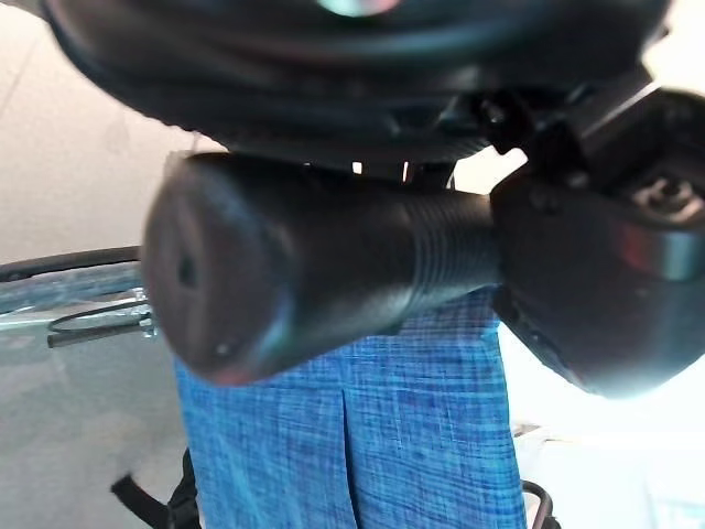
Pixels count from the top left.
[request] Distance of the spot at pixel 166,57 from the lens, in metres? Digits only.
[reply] 0.044
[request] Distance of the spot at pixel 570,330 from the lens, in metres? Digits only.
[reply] 0.060
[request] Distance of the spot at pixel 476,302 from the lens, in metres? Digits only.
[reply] 0.103
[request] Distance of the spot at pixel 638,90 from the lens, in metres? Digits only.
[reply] 0.044
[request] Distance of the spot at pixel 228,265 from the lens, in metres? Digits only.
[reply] 0.044
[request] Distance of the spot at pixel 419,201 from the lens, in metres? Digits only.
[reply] 0.060
